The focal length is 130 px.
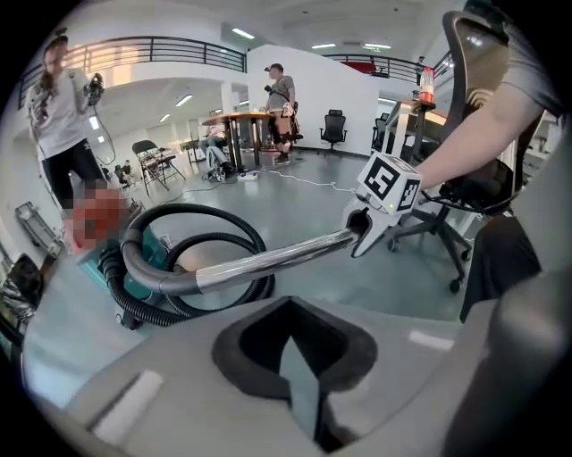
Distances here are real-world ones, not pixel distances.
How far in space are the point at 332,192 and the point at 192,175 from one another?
2117 millimetres

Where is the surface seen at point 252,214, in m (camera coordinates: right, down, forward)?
(-0.224, -0.092, 0.816)

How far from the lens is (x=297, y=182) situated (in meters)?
1.278

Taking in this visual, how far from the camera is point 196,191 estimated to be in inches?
47.91

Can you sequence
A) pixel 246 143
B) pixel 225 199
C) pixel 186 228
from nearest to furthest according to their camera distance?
pixel 186 228
pixel 225 199
pixel 246 143

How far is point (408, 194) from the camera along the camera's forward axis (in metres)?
0.177

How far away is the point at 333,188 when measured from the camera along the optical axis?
45.38 inches

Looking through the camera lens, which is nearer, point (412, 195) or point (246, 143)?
point (412, 195)

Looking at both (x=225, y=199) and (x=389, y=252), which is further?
(x=225, y=199)

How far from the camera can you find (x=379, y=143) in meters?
1.868

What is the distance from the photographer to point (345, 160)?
2426 mm

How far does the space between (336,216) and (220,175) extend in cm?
131.8

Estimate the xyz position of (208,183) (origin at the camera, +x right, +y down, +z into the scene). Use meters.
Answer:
(-0.920, -0.531, 1.381)

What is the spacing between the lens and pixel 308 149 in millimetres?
3470

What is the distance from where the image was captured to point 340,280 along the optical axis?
45.1cm

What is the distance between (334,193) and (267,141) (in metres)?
3.140

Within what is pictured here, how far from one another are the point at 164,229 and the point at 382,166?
1.118m
